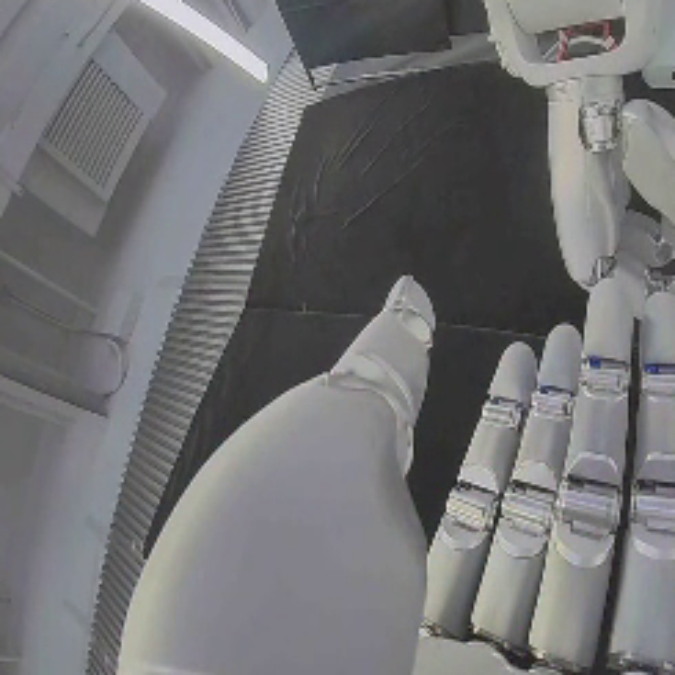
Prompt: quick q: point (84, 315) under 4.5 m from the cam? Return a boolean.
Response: True

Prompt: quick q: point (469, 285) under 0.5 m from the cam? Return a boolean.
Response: False

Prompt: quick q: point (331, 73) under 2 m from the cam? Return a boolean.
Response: True

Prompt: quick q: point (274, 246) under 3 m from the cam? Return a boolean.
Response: True

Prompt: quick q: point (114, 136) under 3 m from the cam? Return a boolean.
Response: True

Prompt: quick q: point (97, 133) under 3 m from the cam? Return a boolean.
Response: True

